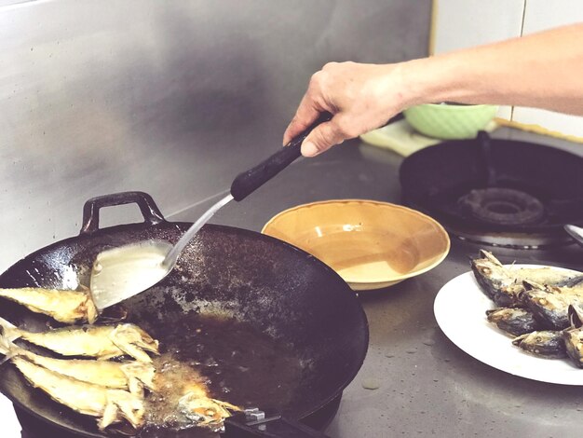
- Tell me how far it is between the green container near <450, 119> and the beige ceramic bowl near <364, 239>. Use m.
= 0.33
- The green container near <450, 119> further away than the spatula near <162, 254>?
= Yes.
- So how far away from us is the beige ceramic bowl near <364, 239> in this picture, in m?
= 1.55
